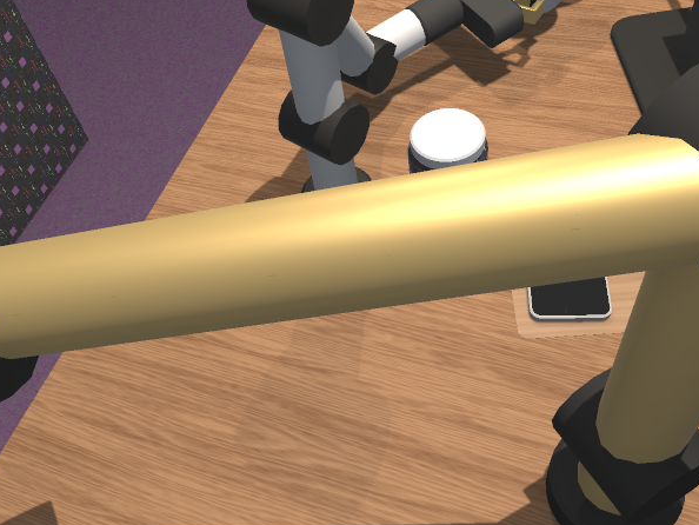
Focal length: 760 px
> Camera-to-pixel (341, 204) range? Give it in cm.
31.8
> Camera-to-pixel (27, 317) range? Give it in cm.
33.7
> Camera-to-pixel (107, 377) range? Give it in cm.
71.1
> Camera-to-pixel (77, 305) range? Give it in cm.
33.2
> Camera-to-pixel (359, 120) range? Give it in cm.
68.4
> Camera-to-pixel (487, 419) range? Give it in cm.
64.5
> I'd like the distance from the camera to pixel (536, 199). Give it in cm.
29.9
